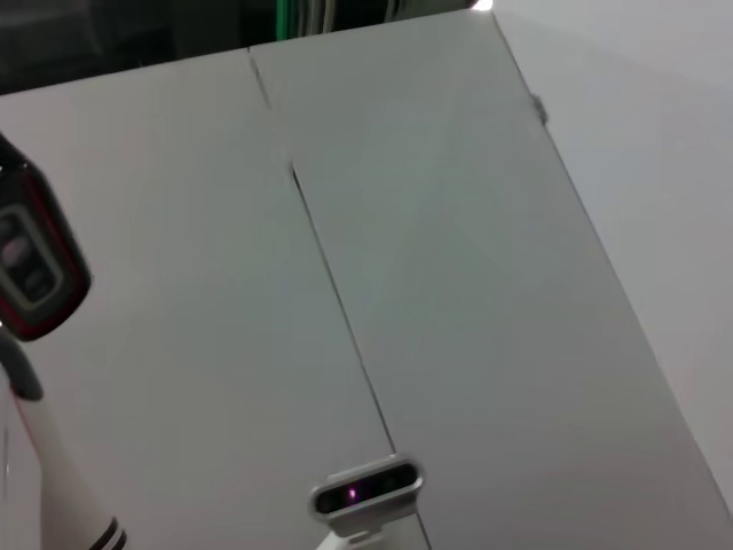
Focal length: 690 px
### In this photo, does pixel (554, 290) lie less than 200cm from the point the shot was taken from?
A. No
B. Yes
B

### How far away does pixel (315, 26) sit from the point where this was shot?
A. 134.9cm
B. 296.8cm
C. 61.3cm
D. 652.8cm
B

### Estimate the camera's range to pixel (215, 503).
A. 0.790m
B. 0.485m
A

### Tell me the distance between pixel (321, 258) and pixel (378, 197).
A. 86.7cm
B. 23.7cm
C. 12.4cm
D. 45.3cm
C

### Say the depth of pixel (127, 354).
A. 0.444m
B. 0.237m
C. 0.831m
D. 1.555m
C

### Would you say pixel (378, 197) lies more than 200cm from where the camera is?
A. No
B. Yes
A

